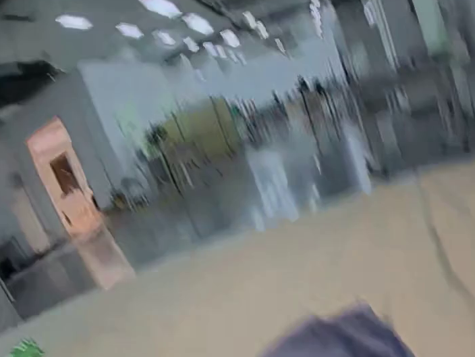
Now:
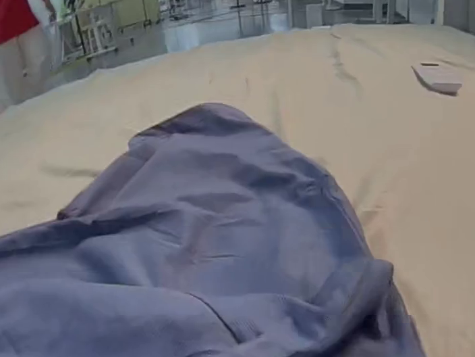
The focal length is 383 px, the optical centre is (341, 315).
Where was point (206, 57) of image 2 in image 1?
[304, 236]
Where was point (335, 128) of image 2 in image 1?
out of view
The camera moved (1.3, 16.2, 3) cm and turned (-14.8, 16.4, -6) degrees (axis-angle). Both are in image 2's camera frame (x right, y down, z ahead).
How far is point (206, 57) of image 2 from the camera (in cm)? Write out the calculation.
Same point in image 1: (304, 236)
Lens distortion: too large to triangulate
Estimated depth: about 64.8 cm
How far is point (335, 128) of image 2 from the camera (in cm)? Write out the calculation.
Same point in image 1: out of view, so can't triangulate
Estimated depth: about 36.0 cm
